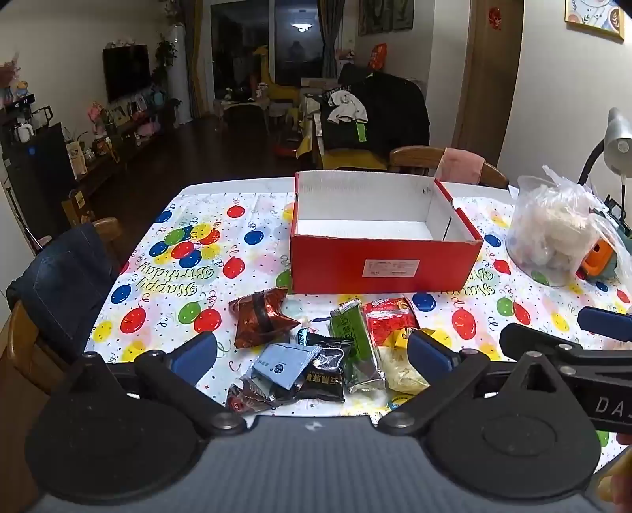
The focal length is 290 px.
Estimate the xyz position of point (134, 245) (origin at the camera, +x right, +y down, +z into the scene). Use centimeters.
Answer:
(-120.1, -12.1, 174.1)

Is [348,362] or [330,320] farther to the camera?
[330,320]

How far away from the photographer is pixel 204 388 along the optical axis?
0.326m

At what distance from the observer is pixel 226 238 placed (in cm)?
55.6

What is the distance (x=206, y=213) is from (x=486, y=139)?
8.382ft

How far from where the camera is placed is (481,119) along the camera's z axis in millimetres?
2025

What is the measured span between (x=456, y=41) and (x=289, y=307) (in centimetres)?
237.6

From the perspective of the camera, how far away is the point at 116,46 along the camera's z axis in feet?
7.351

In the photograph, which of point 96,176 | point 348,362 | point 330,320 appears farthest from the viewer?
point 96,176

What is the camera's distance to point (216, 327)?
399 mm

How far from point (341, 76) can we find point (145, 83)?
2.949 m

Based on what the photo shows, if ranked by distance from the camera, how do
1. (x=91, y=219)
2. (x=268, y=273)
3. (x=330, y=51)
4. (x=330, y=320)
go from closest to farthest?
(x=330, y=320) < (x=268, y=273) < (x=91, y=219) < (x=330, y=51)

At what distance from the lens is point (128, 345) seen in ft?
1.187

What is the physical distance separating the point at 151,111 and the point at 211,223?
3.867 meters

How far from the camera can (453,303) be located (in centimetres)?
43.1

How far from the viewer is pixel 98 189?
2376 mm

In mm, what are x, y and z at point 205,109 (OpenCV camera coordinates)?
(-1787, -2568, 4250)

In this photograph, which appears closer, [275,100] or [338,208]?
[338,208]

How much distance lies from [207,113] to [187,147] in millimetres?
1585

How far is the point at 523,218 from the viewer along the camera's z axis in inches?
18.64

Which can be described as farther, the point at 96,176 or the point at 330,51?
the point at 330,51

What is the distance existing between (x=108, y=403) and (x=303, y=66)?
5189 mm

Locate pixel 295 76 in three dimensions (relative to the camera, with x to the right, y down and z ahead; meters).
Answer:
(-0.288, -3.086, 4.181)
